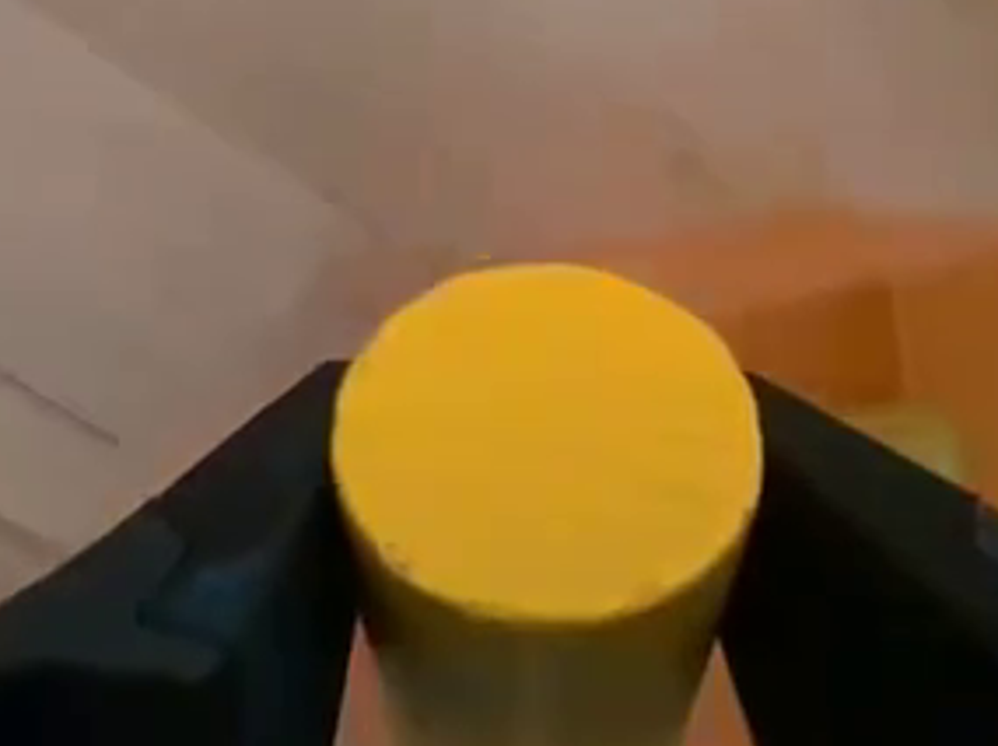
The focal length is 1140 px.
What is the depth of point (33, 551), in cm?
24.5
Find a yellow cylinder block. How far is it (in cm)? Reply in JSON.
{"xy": [544, 460], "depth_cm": 7.5}
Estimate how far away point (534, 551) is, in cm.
7.1
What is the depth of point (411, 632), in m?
0.077
